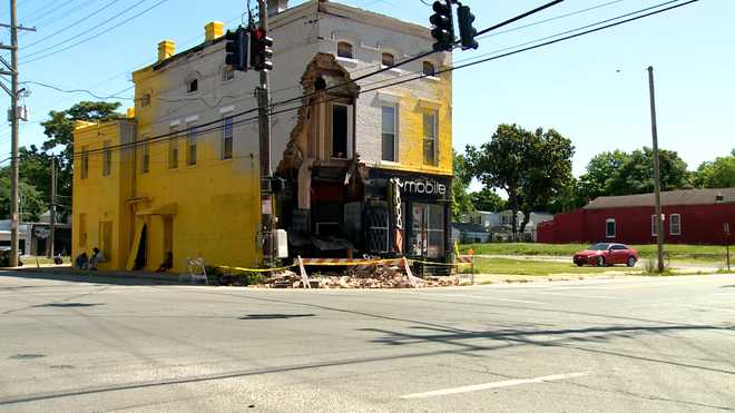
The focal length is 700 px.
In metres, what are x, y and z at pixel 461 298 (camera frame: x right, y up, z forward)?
(2.43, -2.39, 18.00)

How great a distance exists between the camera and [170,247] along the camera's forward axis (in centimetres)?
3262

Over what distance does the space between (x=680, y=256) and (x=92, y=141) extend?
4008 cm

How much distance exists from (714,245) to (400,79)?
42.4m

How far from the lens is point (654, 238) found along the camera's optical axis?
6319 cm

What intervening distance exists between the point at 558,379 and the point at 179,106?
27509 mm

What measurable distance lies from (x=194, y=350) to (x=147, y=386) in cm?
207

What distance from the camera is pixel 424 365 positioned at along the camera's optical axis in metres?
8.23

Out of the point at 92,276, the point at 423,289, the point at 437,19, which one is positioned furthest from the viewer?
the point at 92,276

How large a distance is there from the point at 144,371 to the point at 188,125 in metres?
25.2

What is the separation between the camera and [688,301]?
1800cm

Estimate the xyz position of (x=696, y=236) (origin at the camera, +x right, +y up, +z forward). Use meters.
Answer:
(28.84, -2.63, 61.09)

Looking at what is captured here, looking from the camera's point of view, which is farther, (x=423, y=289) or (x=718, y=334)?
(x=423, y=289)

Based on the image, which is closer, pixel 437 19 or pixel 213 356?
pixel 213 356

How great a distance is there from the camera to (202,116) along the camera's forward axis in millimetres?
30625

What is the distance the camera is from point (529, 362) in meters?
8.62

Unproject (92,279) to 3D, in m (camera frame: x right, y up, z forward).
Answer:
(-10.27, -2.75, 26.08)

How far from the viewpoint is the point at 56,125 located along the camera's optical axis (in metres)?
68.9

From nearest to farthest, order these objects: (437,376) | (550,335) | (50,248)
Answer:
(437,376)
(550,335)
(50,248)

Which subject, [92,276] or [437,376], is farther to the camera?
[92,276]

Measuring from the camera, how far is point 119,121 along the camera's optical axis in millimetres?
34906

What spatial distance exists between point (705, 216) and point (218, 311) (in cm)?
5671

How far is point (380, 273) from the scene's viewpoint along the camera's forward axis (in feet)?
79.6
